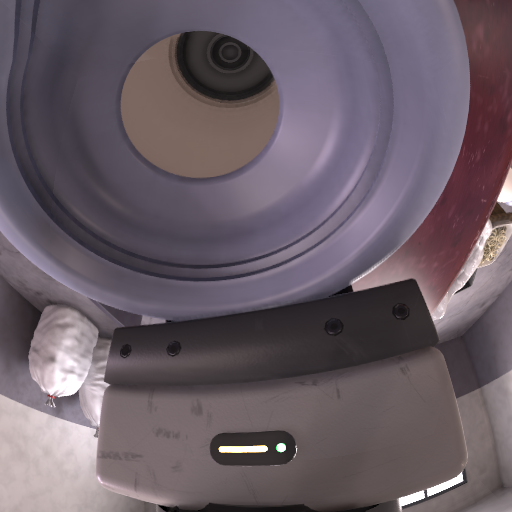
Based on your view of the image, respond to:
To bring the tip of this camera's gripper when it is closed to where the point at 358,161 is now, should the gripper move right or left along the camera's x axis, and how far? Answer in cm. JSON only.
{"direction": "right", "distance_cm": 2.2}

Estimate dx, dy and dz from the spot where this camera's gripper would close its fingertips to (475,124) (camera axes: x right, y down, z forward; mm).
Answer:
(352, -196, 150)

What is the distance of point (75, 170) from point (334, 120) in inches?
2.73

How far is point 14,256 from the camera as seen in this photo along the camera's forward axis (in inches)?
54.76

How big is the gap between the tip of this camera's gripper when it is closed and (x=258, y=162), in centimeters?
6.2

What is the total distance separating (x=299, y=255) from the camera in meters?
0.068

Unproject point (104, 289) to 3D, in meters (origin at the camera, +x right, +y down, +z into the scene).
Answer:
(-0.041, 0.009, 0.063)

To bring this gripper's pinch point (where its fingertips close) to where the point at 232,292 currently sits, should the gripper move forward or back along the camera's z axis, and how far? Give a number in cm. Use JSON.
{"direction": "back", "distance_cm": 5.9}

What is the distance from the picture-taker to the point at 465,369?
2.878 metres

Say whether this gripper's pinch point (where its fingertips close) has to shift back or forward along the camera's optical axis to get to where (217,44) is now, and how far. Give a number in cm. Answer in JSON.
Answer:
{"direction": "forward", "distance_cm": 7.7}

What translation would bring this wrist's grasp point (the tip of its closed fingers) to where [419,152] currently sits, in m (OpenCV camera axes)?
(0.028, -0.003, -0.092)

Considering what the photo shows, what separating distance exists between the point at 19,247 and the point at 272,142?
7.2cm

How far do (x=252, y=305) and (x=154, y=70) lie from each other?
0.749ft

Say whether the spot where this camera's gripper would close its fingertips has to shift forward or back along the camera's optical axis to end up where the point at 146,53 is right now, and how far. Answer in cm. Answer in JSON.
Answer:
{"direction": "forward", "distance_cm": 2.6}

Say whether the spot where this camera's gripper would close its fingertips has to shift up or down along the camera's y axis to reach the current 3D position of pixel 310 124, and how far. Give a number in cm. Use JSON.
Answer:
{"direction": "up", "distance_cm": 1.7}

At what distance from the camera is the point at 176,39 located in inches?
7.65

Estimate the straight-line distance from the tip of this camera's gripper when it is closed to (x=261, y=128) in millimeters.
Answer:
120

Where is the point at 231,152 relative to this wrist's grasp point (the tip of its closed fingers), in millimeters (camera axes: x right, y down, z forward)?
(-20, -61, 53)

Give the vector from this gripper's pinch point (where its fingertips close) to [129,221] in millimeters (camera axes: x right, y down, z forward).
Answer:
(-40, 5, -58)

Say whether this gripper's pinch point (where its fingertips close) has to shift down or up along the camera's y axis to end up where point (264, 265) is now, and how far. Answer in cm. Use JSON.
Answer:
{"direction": "down", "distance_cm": 1.8}
